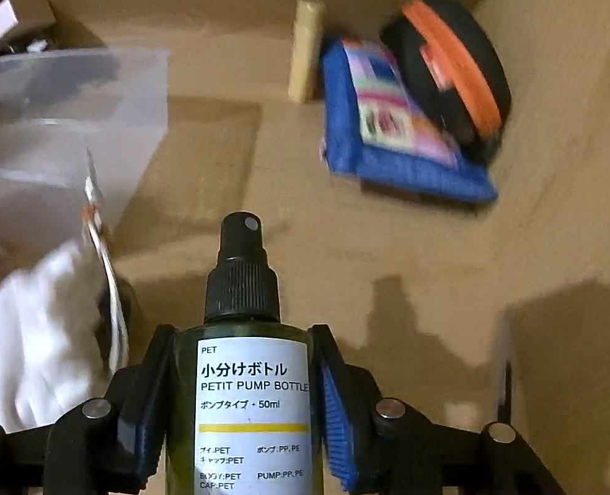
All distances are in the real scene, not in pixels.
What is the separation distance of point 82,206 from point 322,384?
5.75 inches

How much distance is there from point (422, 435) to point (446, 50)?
23.5cm

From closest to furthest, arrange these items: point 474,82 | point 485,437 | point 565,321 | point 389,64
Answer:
point 485,437
point 565,321
point 474,82
point 389,64

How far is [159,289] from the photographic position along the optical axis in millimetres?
203

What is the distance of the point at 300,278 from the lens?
22.3 cm

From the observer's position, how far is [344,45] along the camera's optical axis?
0.309 m

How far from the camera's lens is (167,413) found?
0.082m

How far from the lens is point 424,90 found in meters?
0.238

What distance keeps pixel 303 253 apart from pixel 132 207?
0.118m

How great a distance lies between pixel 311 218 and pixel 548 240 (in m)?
0.154

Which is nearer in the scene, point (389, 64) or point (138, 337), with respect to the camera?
point (138, 337)

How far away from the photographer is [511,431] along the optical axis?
7.0 cm

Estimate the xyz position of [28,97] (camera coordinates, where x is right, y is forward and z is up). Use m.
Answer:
(-0.256, 0.272, 0.145)

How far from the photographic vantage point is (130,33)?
0.334m

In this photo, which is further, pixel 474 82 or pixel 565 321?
pixel 474 82

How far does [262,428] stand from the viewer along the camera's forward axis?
76 mm

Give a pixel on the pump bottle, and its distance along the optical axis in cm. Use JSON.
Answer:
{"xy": [243, 425], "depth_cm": 7.6}

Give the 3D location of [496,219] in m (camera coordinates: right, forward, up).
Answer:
(0.140, 0.254, 0.020)
